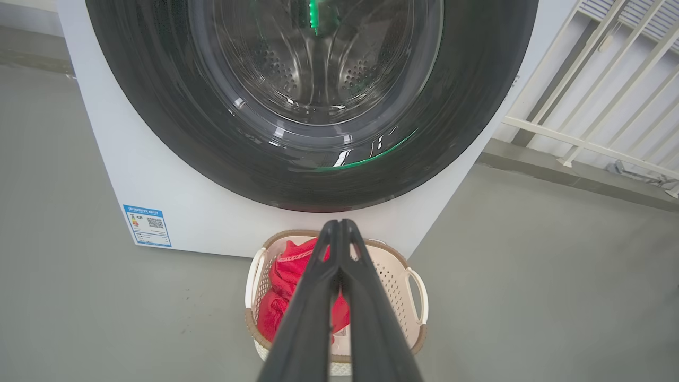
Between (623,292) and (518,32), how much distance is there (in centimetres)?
106.4

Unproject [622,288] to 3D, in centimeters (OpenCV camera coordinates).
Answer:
(96.2, 36.1, 81.8)

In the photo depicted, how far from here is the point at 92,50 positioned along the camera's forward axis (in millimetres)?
316

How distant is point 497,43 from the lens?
0.293 meters

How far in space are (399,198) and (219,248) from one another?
401 millimetres

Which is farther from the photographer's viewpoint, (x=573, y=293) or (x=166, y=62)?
(x=573, y=293)

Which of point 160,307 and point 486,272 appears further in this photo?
point 486,272

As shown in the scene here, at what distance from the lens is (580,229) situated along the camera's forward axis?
1041mm

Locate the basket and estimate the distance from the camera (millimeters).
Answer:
(395, 281), 521 millimeters

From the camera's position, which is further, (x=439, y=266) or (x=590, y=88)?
(x=590, y=88)

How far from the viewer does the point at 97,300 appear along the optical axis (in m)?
0.451

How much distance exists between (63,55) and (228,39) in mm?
1002

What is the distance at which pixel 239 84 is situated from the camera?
0.378 metres

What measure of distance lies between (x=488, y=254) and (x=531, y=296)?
0.155m

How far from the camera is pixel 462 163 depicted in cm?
43.9

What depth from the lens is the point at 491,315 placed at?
0.633 metres

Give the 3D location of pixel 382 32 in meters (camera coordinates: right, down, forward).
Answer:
(0.058, -0.199, 0.339)

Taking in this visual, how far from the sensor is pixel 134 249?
548 mm
